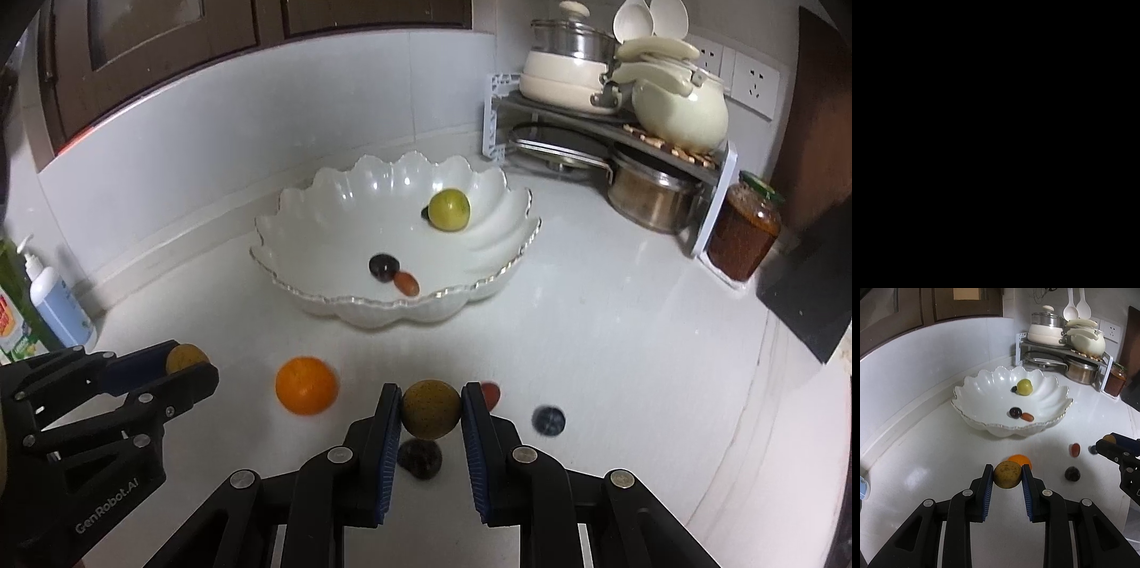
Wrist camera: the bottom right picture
Q1. Depth estimate for the small dark berry near column 1013, row 388, please. (in m)
A1. Depth: 0.383 meters.

Q2. Before I do anything, I need to know how wide the yellow-green fruit near column 1024, row 386 is. (in m)
A2. Close to 0.046 meters.

